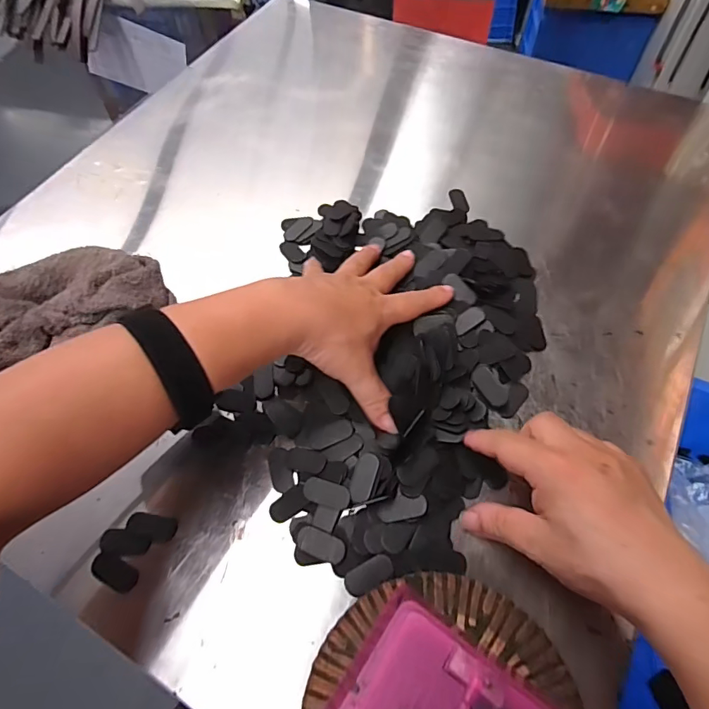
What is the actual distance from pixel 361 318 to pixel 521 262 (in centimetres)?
19.2

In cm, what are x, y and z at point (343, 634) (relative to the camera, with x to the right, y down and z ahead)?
(-0.6, 15.1, 25.7)

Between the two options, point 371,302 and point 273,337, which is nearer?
point 273,337

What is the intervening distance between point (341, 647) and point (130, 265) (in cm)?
32.0

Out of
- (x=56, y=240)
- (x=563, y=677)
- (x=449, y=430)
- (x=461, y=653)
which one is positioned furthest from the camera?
(x=56, y=240)

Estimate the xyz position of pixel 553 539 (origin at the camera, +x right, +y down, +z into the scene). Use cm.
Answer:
(11.3, 10.5, 26.8)

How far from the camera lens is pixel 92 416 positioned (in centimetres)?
22.6

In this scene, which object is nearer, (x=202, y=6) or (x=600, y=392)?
(x=600, y=392)

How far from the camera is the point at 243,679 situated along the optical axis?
0.457m

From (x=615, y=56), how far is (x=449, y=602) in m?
2.198

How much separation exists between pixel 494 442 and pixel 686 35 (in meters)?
1.758

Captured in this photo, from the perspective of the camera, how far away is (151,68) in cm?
90.6

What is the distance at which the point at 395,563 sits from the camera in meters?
0.304

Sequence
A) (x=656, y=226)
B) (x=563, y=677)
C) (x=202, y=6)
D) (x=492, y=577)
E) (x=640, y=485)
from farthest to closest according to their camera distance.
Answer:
(x=656, y=226) → (x=202, y=6) → (x=492, y=577) → (x=640, y=485) → (x=563, y=677)

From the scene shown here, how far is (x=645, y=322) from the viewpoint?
77.7cm

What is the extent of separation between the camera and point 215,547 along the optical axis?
0.325 m

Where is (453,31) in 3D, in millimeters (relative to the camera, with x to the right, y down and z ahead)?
(219, -712, 1017)

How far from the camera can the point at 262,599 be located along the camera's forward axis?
0.489 m

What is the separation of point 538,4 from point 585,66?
297mm

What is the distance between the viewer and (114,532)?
32.8 cm

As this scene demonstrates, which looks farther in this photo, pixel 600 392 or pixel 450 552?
pixel 600 392

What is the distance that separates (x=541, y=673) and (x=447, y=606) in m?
0.054

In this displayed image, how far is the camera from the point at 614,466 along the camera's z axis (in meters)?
0.279
